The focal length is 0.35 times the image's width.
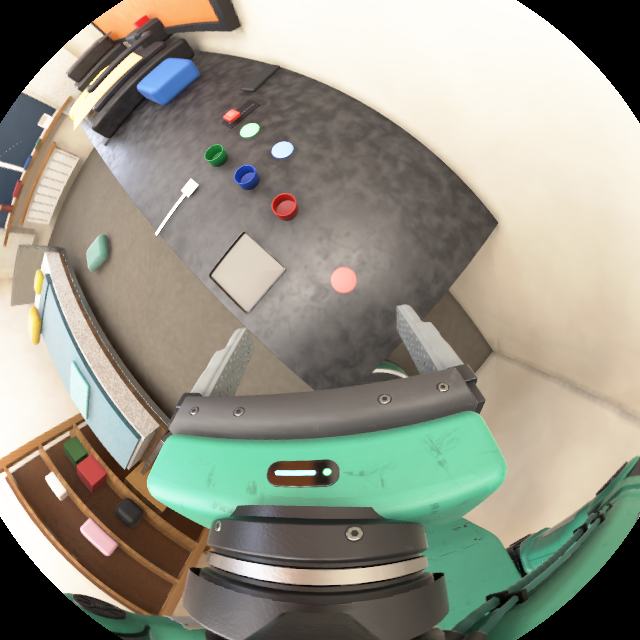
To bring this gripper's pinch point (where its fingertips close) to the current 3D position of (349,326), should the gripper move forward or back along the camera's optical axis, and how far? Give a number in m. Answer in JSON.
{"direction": "forward", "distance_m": 0.397}

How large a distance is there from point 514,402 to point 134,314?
2.649 meters

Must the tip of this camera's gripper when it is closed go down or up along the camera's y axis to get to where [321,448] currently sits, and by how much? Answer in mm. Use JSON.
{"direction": "down", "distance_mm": 29}

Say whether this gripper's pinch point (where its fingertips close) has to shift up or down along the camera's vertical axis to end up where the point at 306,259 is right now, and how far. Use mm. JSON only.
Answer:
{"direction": "up", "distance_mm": 156}

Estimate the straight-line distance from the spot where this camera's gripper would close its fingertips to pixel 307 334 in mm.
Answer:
407

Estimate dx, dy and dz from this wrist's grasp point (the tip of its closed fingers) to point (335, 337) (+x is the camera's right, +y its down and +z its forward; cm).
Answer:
(3.8, 3.8, 40.2)

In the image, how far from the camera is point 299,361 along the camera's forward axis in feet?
1.900

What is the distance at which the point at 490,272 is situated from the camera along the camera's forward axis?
73.6cm

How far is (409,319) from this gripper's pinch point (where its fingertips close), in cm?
6.3

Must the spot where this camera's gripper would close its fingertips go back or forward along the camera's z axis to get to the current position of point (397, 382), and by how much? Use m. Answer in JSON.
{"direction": "back", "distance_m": 0.091}

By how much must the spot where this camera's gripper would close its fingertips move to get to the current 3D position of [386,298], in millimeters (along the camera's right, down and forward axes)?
(165, -60, 384)

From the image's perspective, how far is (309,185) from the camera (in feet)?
1.709

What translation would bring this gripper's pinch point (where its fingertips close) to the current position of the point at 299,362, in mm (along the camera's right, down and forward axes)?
(-55, 104, 415)

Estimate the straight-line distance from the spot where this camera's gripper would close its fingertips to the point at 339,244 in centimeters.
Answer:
42.3

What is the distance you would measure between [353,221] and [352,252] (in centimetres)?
8.2

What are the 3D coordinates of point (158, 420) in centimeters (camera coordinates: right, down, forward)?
(-114.2, 71.1, 120.5)

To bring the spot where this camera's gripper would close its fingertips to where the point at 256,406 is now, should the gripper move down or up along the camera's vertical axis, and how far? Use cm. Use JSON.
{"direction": "down", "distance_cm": 2.4}

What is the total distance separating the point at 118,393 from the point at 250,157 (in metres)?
1.629

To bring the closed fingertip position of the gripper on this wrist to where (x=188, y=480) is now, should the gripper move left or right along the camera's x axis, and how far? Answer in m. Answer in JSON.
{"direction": "left", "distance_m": 0.040}

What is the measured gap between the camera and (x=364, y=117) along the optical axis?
0.481 m
